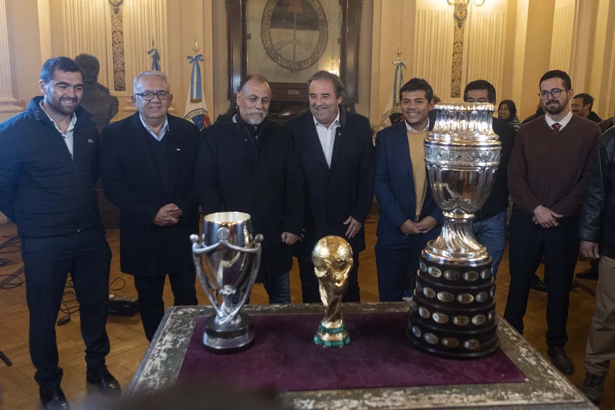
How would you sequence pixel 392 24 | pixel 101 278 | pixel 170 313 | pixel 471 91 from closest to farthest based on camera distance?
pixel 170 313
pixel 101 278
pixel 471 91
pixel 392 24

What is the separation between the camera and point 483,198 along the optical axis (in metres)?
1.41

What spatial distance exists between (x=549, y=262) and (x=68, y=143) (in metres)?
2.39

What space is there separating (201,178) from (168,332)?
3.50ft

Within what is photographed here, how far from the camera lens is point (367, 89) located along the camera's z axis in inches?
283

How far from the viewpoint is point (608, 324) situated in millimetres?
2309

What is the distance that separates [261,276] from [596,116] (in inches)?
166

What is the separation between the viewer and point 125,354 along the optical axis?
109 inches

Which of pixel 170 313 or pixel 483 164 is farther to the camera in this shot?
pixel 170 313

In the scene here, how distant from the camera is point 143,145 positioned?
242 centimetres

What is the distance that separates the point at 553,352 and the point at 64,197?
2505mm

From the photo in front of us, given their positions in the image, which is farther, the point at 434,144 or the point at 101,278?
the point at 101,278

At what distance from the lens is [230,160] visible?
2.45 metres

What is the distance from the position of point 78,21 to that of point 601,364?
633 centimetres

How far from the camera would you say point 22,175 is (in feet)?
7.21

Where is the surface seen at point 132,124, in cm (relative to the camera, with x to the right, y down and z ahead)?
(-82, -38, 243)

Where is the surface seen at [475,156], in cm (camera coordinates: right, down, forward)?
(44, -13, 135)

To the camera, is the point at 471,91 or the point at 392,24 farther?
the point at 392,24

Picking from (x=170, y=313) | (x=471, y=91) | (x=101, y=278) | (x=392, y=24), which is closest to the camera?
(x=170, y=313)

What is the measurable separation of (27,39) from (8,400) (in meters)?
4.69

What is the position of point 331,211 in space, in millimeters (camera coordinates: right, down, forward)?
(126, 36, 2689)

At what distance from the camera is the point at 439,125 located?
141 cm

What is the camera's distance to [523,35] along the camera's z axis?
7.12 m
